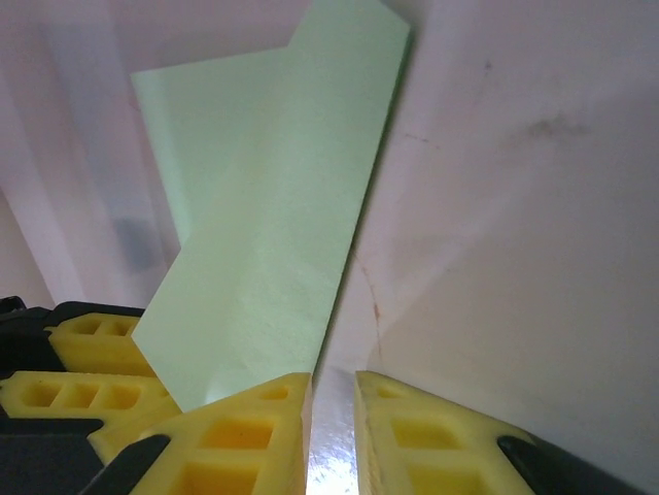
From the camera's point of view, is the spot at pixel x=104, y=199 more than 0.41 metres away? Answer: no
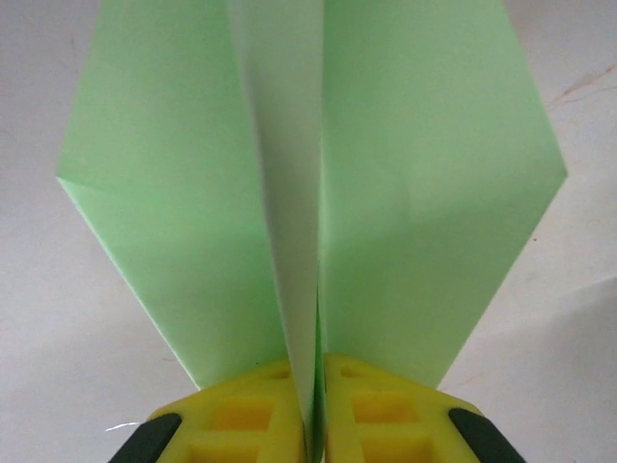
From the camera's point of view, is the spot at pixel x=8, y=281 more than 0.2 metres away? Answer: no
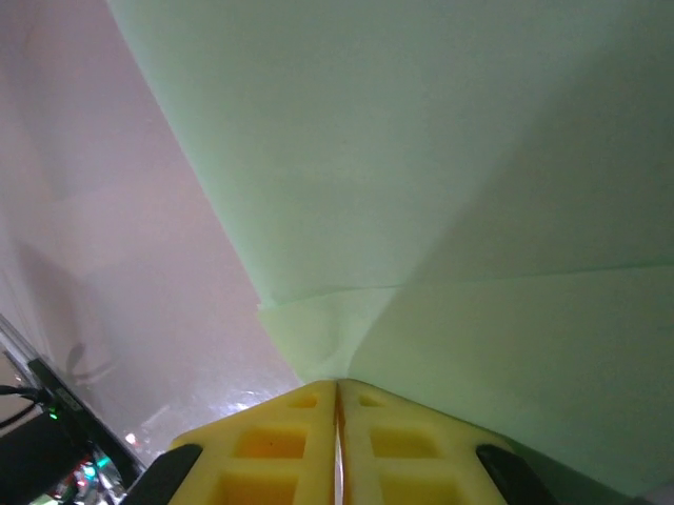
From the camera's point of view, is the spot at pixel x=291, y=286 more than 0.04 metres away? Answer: yes
